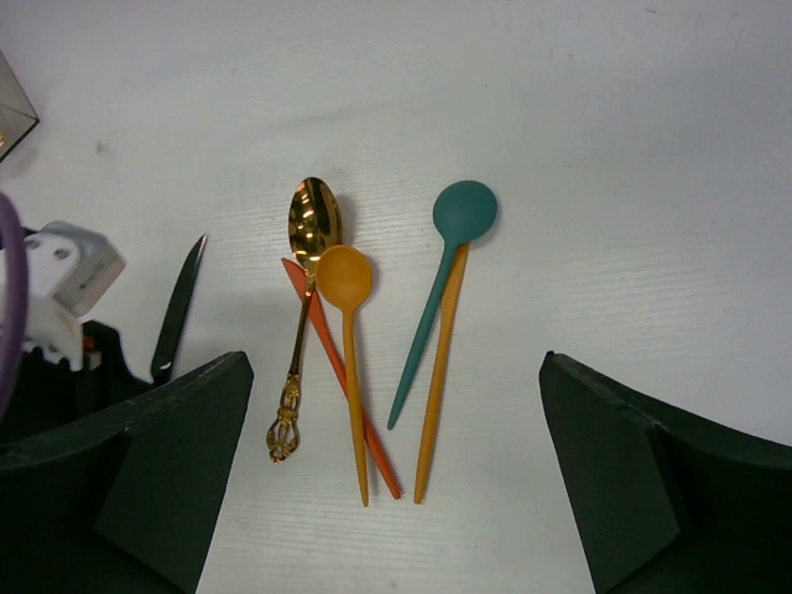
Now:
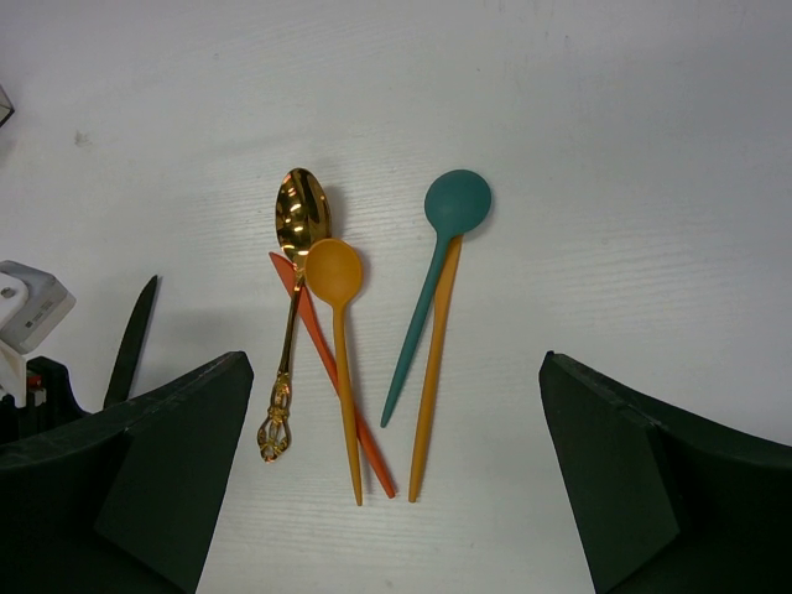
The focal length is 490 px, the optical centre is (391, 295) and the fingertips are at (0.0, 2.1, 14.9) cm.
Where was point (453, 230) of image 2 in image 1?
[460, 238]
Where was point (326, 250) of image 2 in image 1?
[336, 256]
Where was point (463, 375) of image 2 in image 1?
[468, 379]
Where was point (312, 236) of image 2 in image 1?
[323, 243]
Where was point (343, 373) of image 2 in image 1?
[351, 376]
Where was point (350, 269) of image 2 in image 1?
[360, 274]
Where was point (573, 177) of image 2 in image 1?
[576, 189]
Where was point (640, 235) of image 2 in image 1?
[641, 245]
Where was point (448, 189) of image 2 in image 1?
[456, 199]
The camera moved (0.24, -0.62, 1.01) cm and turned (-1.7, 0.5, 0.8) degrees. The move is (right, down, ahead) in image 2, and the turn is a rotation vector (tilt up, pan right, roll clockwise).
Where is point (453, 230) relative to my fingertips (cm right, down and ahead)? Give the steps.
In image 1: (460, 238)
Lens distortion: small
With the camera's turn undone = (460, 238) rotated by (1.7, -0.5, -0.8) degrees = (455, 222)
Disparity in y = 222 - 230 = -8 px, too small to triangulate
Estimated depth ~ 30.4 cm
Right of the camera = (x - centre x) * depth / focal length = (453 - 391) * 30.4 / 490 = 3.8 cm
Down from the camera = (y - centre y) * depth / focal length = (230 - 295) * 30.4 / 490 = -4.0 cm
From the fingertips = (right, down, depth) - fingertips = (3.8, -4.0, 30.4) - (0.0, 2.1, 14.9) = (3.8, -6.1, 15.5) cm
Between the fingers? no
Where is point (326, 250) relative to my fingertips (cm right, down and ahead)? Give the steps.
In image 1: (336, 256)
Lens distortion: small
With the camera's turn undone = (336, 256) rotated by (1.7, -0.5, -0.8) degrees = (331, 242)
Disparity in y = 242 - 250 = -8 px, too small to triangulate
Estimated depth ~ 32.4 cm
Right of the camera = (x - centre x) * depth / focal length = (326 - 391) * 32.4 / 490 = -4.3 cm
Down from the camera = (y - centre y) * depth / focal length = (250 - 295) * 32.4 / 490 = -3.0 cm
From the fingertips = (right, down, depth) - fingertips = (-4.3, -3.0, 32.4) - (0.0, 2.1, 14.9) = (-4.3, -5.1, 17.5) cm
Between the fingers? no
